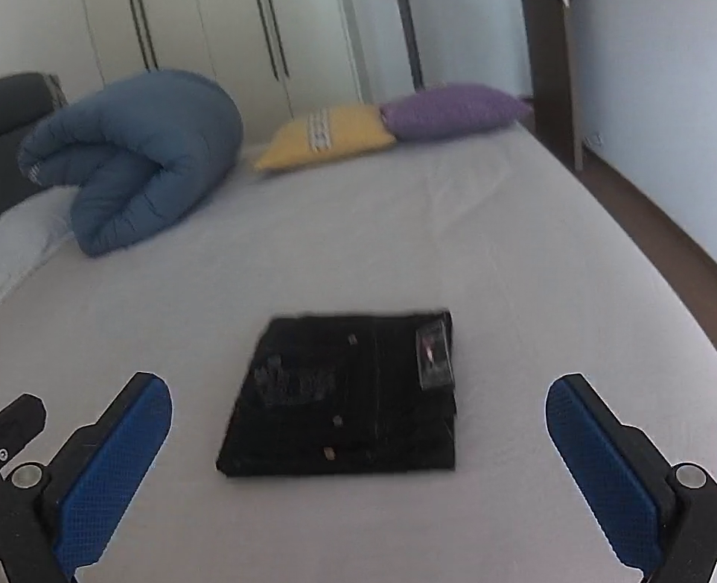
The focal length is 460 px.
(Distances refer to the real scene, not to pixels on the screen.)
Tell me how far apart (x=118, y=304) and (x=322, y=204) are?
661 millimetres

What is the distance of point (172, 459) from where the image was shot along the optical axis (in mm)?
629

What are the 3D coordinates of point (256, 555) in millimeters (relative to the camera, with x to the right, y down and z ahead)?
(-123, 321, 483)

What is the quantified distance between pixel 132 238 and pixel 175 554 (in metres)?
1.184

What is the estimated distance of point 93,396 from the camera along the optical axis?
0.790 meters

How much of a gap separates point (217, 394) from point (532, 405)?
20.13 inches

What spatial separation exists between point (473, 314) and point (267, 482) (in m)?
0.462

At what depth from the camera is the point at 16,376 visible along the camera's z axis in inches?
33.95

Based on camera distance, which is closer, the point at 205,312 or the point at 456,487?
the point at 456,487

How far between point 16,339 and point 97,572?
0.837m

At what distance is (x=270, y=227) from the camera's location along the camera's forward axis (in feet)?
4.313

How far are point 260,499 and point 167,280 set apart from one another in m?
0.769

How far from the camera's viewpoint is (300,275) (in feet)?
3.450

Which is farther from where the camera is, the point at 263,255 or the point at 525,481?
the point at 263,255

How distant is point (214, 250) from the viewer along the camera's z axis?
4.116 feet

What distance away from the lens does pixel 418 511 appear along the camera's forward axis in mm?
507

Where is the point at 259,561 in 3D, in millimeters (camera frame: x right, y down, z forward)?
(-118, 324, 476)

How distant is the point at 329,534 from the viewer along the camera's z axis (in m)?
0.499

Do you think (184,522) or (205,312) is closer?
(184,522)

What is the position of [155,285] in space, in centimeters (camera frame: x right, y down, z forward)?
(-54.0, -1.1, 114.0)

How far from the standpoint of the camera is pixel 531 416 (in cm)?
59.5
